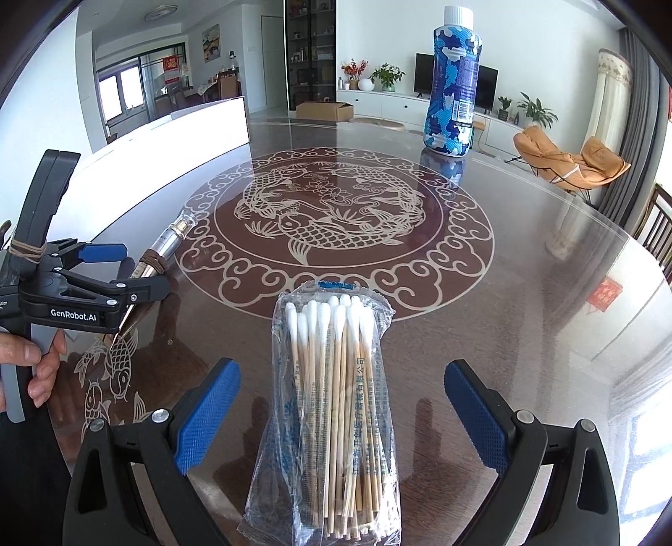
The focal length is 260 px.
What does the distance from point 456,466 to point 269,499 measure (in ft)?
0.309

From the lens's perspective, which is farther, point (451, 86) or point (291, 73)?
point (291, 73)

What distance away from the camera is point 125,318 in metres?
0.154

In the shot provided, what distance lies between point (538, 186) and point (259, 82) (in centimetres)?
497.7

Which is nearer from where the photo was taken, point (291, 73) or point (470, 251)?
point (470, 251)

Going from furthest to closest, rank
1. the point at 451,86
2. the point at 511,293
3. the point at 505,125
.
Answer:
the point at 505,125 > the point at 451,86 > the point at 511,293

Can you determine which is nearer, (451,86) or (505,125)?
(451,86)

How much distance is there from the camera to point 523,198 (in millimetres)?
299

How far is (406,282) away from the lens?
0.184 meters

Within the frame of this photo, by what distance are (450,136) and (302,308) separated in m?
0.401

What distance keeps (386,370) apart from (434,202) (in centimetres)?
20.7

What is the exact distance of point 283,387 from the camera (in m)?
0.109

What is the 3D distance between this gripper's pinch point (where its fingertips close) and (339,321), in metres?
0.020

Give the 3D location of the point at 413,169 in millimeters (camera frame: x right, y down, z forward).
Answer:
(104, -171, 333)

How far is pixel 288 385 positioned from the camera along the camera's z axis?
0.362ft

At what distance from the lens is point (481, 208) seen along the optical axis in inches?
10.39

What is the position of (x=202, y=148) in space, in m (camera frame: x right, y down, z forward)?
(-0.245, -0.248, 0.361)

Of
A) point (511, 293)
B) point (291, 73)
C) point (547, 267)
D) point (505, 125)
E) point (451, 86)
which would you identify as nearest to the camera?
point (511, 293)

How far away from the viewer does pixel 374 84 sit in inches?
90.87

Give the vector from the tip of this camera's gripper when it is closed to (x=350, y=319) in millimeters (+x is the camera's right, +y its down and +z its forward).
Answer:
(4, -21, 2)

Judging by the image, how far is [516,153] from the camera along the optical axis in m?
1.878

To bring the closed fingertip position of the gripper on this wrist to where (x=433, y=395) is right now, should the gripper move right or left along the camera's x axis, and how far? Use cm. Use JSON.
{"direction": "right", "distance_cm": 5.0}

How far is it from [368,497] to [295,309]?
10.0 cm

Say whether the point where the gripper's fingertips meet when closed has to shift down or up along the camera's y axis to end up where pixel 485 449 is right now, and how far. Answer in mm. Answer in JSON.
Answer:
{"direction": "down", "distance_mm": 19}

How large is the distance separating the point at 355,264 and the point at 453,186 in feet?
0.681

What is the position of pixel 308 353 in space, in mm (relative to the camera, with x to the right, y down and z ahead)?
(-15, 31, 121)

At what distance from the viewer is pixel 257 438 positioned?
11.2cm
